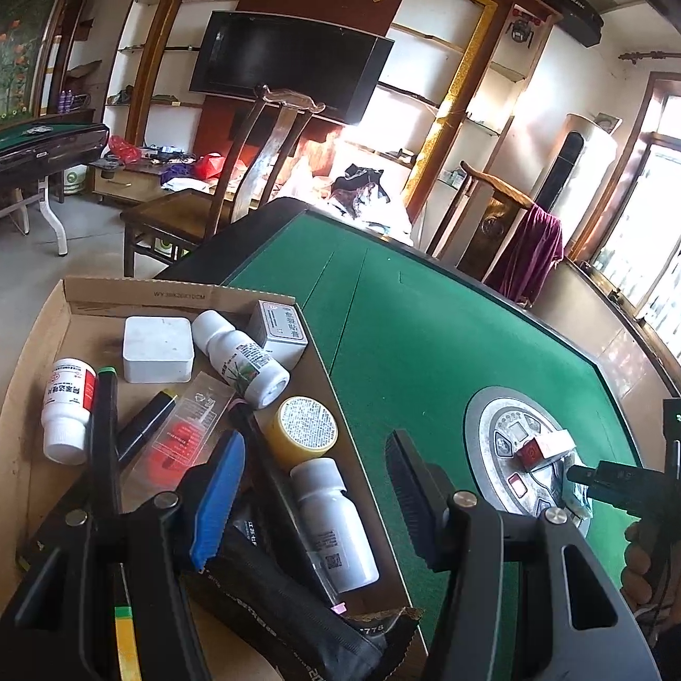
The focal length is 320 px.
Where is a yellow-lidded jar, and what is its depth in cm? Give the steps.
Location: (307, 430)
Endpoints: (285, 400), (314, 458)
Span in the image = sqrt((314 - 285)**2 + (458 - 400)**2) = 65 px
Actual span ~ 4.0 cm
Distance = focal length * actual span / span in the image = 320 * 4.0 / 65 = 19.7 cm
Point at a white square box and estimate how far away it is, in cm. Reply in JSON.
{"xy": [157, 349], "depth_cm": 19.7}
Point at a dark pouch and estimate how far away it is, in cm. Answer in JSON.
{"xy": [286, 613], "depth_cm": 10.0}
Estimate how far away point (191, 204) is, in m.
1.081
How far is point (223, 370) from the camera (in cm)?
21.5
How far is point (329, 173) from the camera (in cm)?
192.9
